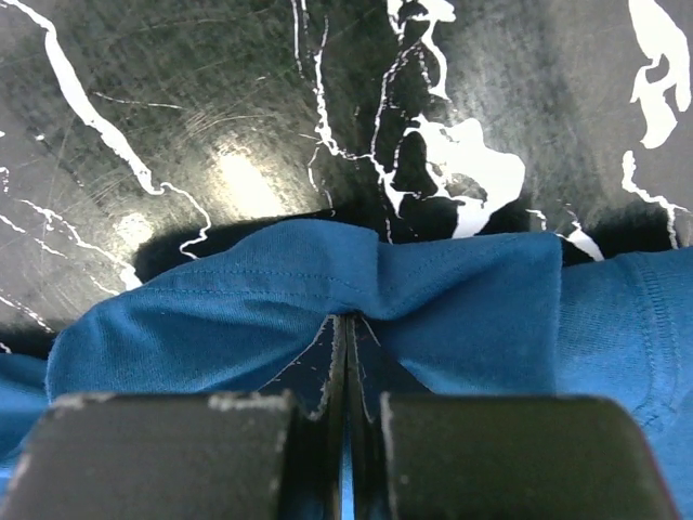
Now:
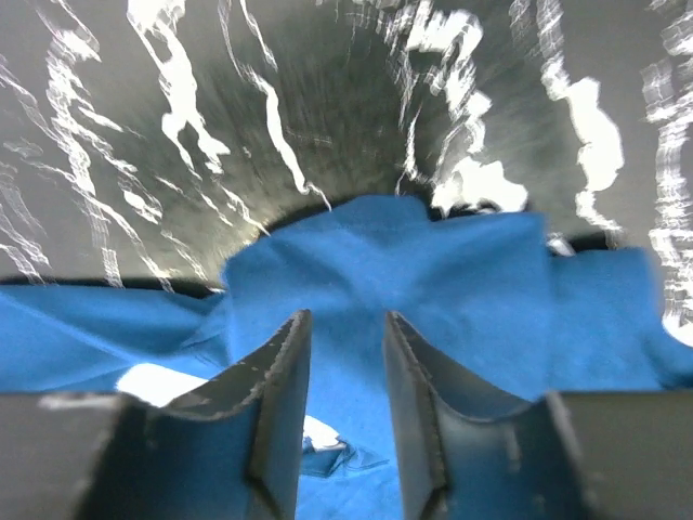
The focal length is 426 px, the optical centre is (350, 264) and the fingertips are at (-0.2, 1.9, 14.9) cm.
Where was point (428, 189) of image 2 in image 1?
[363, 169]
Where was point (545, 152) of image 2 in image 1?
[561, 89]
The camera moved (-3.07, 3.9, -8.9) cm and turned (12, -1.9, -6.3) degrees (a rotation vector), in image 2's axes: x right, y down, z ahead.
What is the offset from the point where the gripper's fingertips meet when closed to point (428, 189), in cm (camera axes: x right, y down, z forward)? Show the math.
In image 1: (363, 169)
Lens distortion: small
Corrected for the turn = (363, 169) rotated by (-12, 1.9, 6.3) degrees = (382, 262)
Shift in y = 262 - 189 = 73 px
Pixels from centre = 262 - 264 = -2 px
Depth = (focal length * move down - pixels from centre * move ahead) / shift = (426 * 3.9 - (-2) * (-8.9)) / 73 = (1661.4 - 17.8) / 73 = 1643.6 / 73 = 22.5 cm
Right of the camera = (x - centre x) * depth / focal length = (428 - 350) * 22.5 / 426 = 4.1 cm
Down from the camera = (y - centre y) * depth / focal length = (189 - 264) * 22.5 / 426 = -4.0 cm
From the fingertips = (right, down, depth) - fingertips = (4.1, -4.0, 22.5) - (-0.2, 1.9, 14.9) = (4.3, -5.9, 7.6) cm
Between the fingers? no
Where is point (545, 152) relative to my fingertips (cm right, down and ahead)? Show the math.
In image 1: (561, 89)
Lens distortion: small
Corrected for the turn = (561, 89) rotated by (-12, 1.9, 6.3) degrees = (579, 208)
Shift in y = 208 - 152 = 56 px
Pixels from centre = 208 - 264 = -56 px
Depth = (focal length * move down - pixels from centre * move ahead) / shift = (426 * 3.9 - (-56) * (-8.9)) / 56 = (1661.4 - 498.4) / 56 = 1163 / 56 = 20.8 cm
Right of the camera = (x - centre x) * depth / focal length = (545 - 350) * 20.8 / 426 = 9.5 cm
Down from the camera = (y - centre y) * depth / focal length = (152 - 264) * 20.8 / 426 = -5.5 cm
From the fingertips = (right, down, depth) - fingertips = (9.5, -5.5, 20.8) - (-0.2, 1.9, 14.9) = (9.7, -7.4, 5.9) cm
Between the fingers? no
